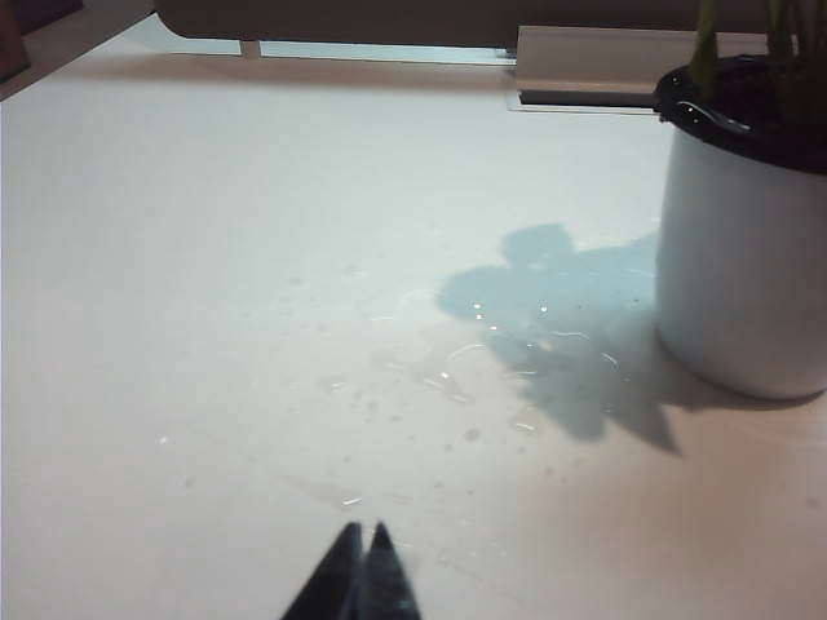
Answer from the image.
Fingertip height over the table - 0.117 metres
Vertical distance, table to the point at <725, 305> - 0.054 metres
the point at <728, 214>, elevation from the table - 0.096 metres
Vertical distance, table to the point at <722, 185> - 0.107 metres
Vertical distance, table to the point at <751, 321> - 0.051 metres
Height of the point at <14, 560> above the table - 0.000 metres
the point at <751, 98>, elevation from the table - 0.127 metres
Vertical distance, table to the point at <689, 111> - 0.128 metres
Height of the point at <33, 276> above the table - 0.000 metres
